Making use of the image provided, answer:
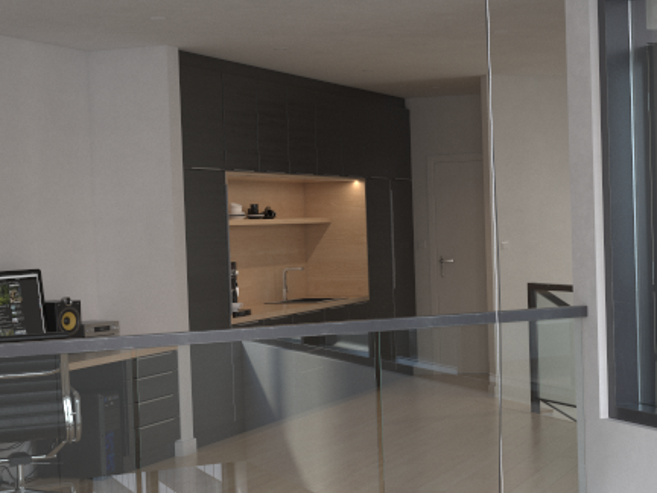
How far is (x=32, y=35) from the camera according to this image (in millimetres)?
8438

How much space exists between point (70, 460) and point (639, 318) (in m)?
2.49

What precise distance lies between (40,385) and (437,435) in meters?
1.66

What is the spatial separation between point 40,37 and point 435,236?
551 centimetres

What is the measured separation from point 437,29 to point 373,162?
3826 millimetres

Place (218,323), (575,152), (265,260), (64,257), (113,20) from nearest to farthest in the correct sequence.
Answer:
1. (575,152)
2. (113,20)
3. (64,257)
4. (218,323)
5. (265,260)

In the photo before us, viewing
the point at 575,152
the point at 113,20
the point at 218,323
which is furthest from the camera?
the point at 218,323

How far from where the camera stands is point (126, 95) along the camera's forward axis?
9101 mm

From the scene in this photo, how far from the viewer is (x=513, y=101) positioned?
11.3 meters

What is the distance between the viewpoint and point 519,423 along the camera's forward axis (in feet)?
19.2

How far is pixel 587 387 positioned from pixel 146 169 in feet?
13.2

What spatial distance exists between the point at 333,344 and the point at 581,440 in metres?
1.28

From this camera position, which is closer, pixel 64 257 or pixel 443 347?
pixel 443 347

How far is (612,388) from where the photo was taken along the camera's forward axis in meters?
5.88

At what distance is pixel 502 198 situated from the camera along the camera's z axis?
11250 mm

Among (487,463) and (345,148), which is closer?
(487,463)

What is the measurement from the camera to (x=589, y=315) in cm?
595

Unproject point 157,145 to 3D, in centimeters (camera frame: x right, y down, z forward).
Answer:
(-111, -66, 902)

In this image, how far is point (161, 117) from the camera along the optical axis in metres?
9.00

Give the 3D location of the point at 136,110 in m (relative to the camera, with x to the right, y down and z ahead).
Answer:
(-1.26, -0.90, 9.08)

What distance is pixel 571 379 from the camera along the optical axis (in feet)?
19.5

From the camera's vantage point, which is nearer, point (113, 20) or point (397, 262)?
point (113, 20)

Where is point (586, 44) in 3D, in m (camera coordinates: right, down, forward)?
(1.14, -0.89, 5.90)
